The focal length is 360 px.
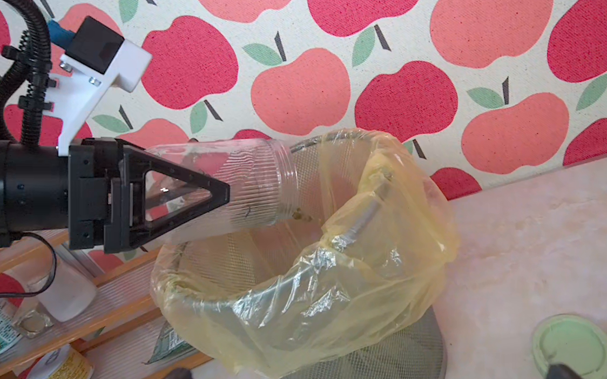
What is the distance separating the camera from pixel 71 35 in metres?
0.274

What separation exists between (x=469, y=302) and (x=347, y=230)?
0.314 meters

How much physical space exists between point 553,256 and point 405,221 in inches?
12.72

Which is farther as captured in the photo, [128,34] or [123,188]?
[128,34]

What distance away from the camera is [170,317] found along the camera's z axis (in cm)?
32.1

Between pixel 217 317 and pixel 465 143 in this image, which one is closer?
pixel 217 317

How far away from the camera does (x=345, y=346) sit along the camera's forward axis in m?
0.292

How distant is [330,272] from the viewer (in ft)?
0.831

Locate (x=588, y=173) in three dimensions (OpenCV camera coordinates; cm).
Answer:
(47.8, -2.5, 53.4)

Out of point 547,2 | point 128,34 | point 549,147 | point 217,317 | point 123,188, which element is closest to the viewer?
point 123,188

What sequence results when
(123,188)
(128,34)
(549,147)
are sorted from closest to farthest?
(123,188) < (549,147) < (128,34)

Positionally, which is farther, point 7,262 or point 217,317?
point 7,262

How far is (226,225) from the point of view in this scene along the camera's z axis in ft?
1.070

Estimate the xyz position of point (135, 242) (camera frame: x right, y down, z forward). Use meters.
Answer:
(-0.107, 0.032, 0.262)

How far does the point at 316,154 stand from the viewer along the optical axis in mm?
460

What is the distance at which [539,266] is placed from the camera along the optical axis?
0.460 metres

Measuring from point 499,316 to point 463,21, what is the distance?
422mm

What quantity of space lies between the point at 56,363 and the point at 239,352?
0.595m

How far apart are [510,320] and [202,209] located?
1.283 ft

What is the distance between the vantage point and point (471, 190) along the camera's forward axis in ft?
2.222

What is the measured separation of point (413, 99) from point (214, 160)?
0.434m

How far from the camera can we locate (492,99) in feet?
1.937

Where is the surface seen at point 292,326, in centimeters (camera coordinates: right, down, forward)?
(-0.5, 9.1, 26.7)
